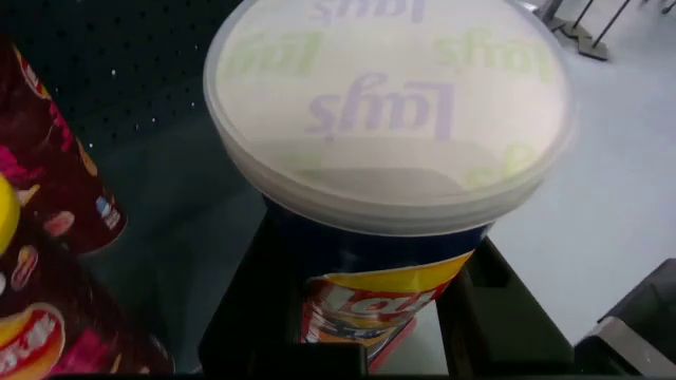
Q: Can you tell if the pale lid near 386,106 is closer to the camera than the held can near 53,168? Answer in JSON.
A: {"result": true}
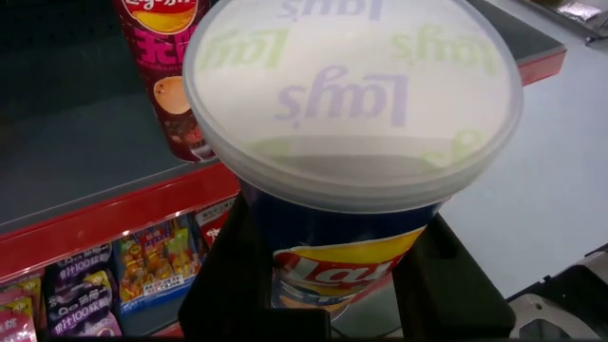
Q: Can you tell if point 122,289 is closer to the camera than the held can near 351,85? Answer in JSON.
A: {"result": false}
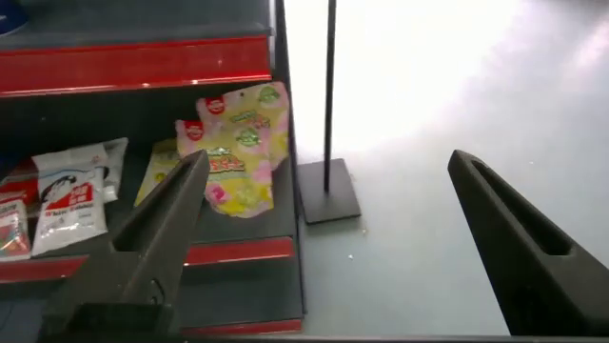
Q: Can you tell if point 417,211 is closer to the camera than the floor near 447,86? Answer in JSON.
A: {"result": true}
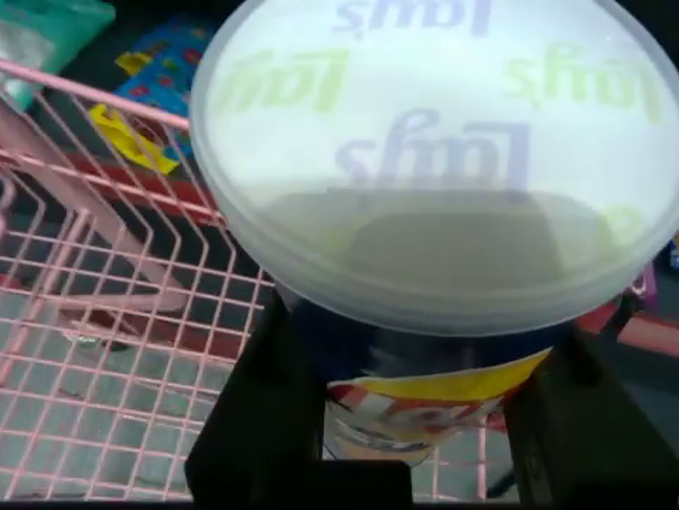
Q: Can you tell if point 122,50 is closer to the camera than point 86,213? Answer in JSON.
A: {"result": false}
